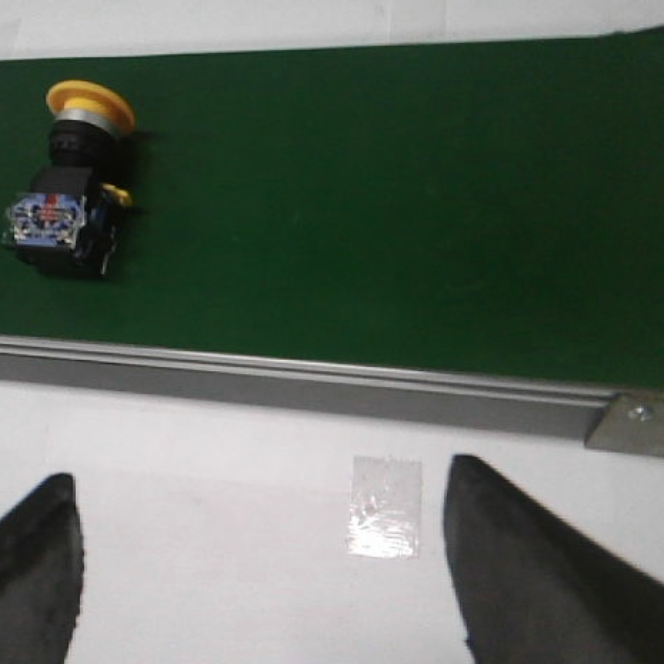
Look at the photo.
Estimate how far from the lens the metal bracket @ (640, 424) is. (Unit: centimetres) Reply in plain English.

That's 25.9 cm.

sideways offset the metal bracket @ (640, 424) vs gripper
(Unit: centimetres) Reply in plain English.

Estimate: 13.7 cm right.

